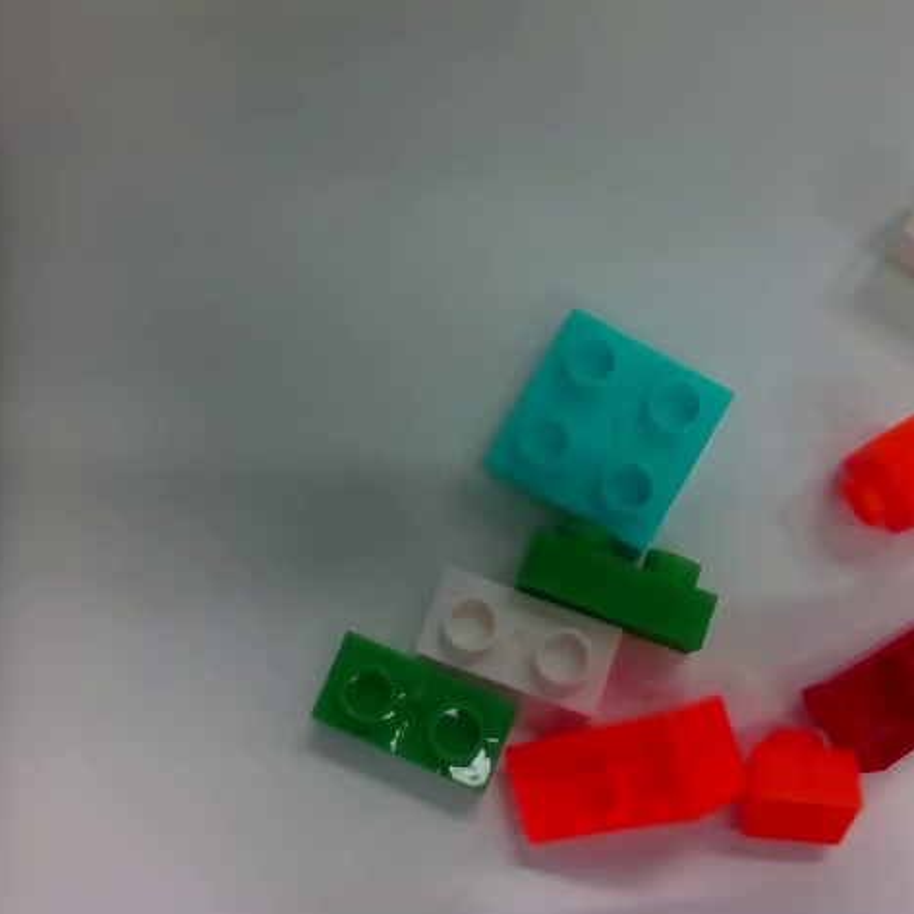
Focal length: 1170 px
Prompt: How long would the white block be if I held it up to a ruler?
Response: ~0.030 metres

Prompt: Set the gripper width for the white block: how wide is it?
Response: ~0.015 metres

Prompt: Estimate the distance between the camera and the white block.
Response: ~0.189 metres

